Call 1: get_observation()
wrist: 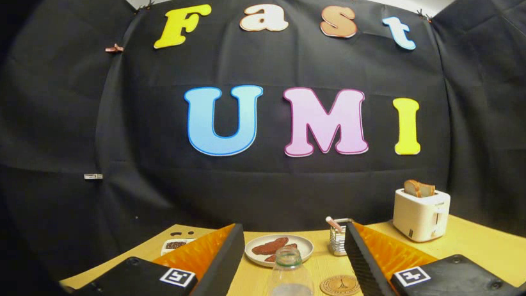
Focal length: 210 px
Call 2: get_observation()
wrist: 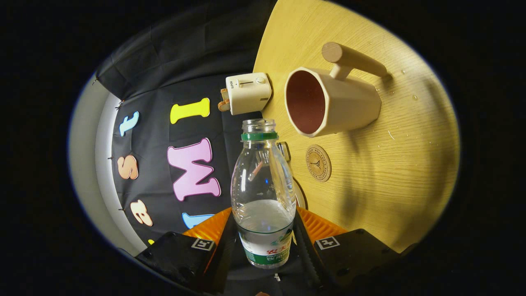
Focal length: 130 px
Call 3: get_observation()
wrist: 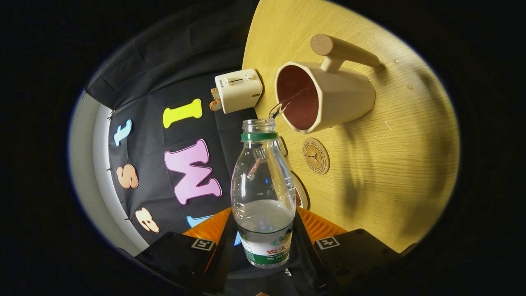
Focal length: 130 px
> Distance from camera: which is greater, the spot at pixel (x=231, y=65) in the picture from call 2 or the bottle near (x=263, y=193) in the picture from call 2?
spot at pixel (x=231, y=65) in the picture from call 2
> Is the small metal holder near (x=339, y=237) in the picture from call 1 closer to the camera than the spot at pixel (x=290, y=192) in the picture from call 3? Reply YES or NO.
NO
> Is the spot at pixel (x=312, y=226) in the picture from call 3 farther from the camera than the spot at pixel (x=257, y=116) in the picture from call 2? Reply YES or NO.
NO
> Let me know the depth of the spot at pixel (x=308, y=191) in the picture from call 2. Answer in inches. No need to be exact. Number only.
14
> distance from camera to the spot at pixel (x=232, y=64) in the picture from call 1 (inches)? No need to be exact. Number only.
31
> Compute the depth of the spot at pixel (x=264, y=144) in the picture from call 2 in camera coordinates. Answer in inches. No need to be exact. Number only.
4
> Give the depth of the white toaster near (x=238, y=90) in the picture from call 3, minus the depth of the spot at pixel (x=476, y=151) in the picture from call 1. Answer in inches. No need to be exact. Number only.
-10
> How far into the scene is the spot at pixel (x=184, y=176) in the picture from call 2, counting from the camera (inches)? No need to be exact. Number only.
24
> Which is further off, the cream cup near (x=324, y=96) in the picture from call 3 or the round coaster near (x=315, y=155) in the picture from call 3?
round coaster
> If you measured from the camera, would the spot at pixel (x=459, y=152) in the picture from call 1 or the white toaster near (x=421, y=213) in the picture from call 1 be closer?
white toaster near (x=421, y=213) in the picture from call 1
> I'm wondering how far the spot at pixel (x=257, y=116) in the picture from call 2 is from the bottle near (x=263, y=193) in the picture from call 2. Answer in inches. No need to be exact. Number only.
28
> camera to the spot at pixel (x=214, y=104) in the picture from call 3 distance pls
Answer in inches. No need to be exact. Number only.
18
